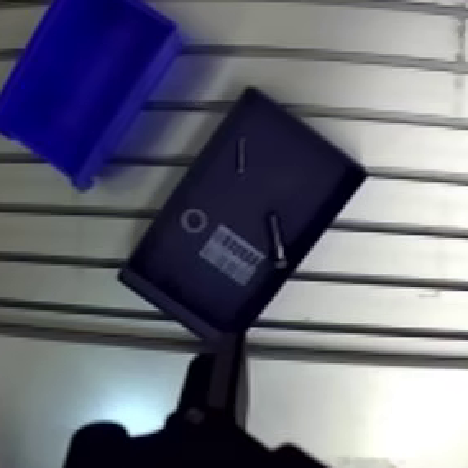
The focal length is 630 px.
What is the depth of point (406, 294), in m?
0.58
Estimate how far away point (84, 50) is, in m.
0.52
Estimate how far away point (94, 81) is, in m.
0.53
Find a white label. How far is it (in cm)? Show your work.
Pixel: (227, 250)
Edge pixels: (208, 238), (254, 270)
Apparent span = √((254 − 208)² + (270 − 238)²) = 56 px
Actual span ≈ 5.1 cm
Depth = focal length × actual span ÷ apparent span = 630 × 5.1 ÷ 56 = 57.4 cm
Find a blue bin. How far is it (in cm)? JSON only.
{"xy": [100, 53], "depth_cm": 52.4}
